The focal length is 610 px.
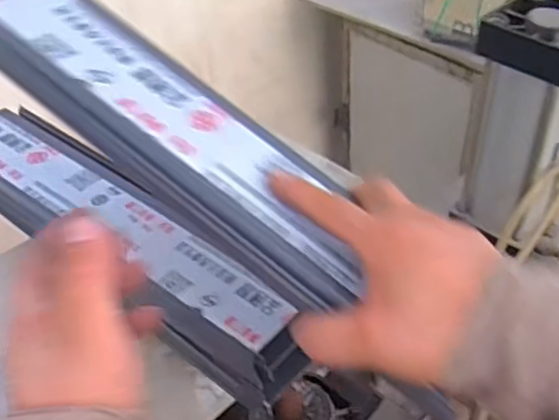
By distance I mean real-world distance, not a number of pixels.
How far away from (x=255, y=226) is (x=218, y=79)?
1.255 meters

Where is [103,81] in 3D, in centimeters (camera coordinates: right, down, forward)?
(-10.2, -7.6, 39.1)

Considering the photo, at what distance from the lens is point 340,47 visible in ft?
5.629

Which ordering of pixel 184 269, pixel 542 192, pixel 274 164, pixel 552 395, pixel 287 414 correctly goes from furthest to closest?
pixel 287 414
pixel 542 192
pixel 184 269
pixel 274 164
pixel 552 395

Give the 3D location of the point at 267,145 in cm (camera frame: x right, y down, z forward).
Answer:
(-0.6, -4.0, 39.0)

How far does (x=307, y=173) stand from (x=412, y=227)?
0.092 meters

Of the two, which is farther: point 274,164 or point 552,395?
point 274,164

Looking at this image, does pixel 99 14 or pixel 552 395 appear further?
pixel 99 14

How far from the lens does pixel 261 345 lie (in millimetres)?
423

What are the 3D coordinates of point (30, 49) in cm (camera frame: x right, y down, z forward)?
(-14.3, -9.3, 39.1)

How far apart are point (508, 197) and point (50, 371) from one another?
0.477 meters

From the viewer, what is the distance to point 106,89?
15.26 inches

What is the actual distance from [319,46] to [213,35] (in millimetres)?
342

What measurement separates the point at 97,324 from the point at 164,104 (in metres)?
0.149

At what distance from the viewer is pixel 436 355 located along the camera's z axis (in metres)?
0.283

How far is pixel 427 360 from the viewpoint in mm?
285

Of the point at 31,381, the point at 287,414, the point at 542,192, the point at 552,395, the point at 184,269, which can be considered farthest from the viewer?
the point at 287,414

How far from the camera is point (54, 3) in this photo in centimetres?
42.1

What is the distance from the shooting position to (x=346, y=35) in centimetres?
168.5

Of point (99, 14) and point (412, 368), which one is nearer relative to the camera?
point (412, 368)

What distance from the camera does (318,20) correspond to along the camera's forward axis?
166.9 cm

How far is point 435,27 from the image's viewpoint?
1.352 m

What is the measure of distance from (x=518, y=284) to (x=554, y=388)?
52 millimetres
